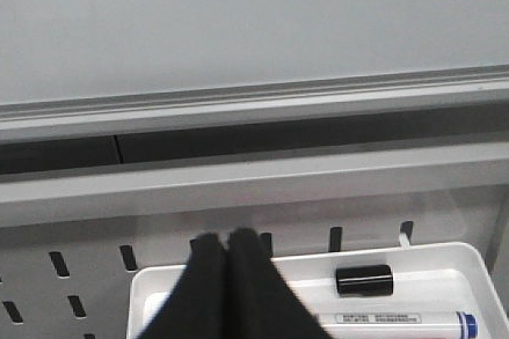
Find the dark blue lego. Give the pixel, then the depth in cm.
No dark blue lego in view.
Locate the white tray with one point.
482,277
